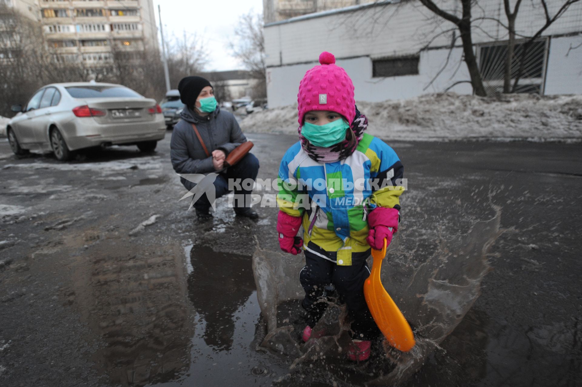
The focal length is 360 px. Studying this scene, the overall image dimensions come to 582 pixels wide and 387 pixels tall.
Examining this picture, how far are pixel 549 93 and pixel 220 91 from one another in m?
43.2

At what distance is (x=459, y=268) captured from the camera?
7.96ft

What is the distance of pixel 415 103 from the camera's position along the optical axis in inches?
460

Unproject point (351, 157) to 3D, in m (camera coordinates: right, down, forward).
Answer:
(0.31, -0.18, 1.85)

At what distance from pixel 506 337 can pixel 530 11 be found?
44.7ft

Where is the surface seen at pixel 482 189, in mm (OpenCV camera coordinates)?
(2445, -54, 4625)

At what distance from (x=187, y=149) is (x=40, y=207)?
236 cm

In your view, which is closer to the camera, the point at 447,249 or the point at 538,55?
the point at 447,249

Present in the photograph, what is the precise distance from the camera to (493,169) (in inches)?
222

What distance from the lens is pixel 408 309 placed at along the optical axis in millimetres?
2199

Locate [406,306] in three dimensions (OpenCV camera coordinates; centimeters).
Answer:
(71, 70, 223)

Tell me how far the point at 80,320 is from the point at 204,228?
1.65 meters

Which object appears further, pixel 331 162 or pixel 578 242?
pixel 578 242

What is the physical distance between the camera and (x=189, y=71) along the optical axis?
41438 millimetres

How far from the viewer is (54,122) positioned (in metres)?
7.62

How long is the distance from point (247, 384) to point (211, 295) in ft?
2.94

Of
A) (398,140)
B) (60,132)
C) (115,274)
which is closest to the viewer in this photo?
(115,274)

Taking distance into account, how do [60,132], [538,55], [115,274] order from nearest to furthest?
[115,274] < [60,132] < [538,55]

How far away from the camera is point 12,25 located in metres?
21.7

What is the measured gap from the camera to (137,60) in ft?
117

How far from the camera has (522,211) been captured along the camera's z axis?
3742 millimetres

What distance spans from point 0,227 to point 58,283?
1.82 m

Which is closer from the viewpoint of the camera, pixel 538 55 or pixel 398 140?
pixel 398 140
